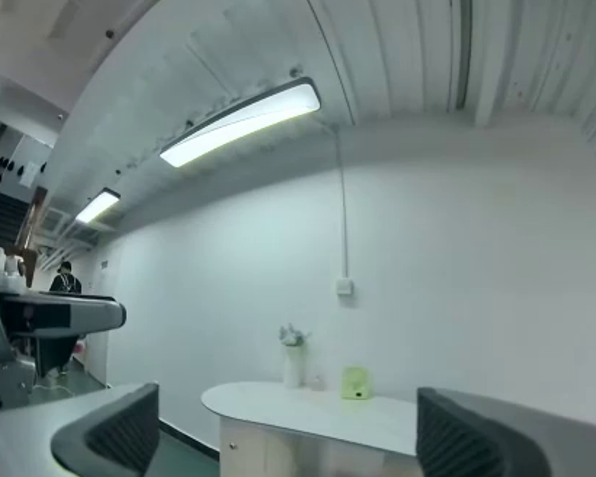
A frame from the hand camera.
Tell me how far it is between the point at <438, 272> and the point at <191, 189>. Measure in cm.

236.8 cm

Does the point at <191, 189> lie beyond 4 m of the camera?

No

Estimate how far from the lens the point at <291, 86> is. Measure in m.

1.066 m

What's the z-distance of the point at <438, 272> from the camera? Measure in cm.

107.5 cm

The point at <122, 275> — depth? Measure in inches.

92.2 in

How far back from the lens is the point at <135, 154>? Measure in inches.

73.6 in

